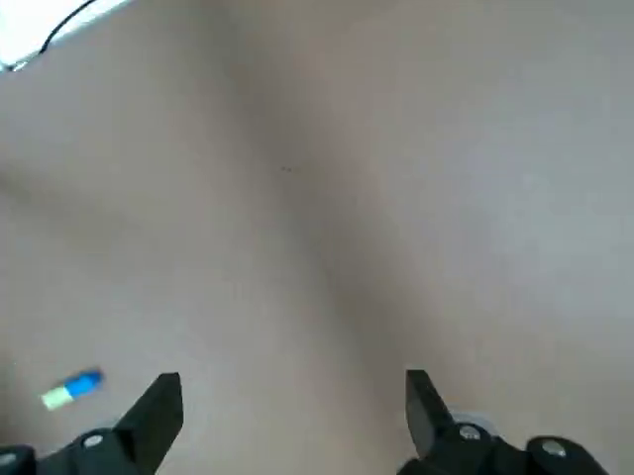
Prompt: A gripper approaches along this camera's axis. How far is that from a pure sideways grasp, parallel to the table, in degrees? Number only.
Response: 82

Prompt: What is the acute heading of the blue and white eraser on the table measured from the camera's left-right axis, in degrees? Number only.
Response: 27

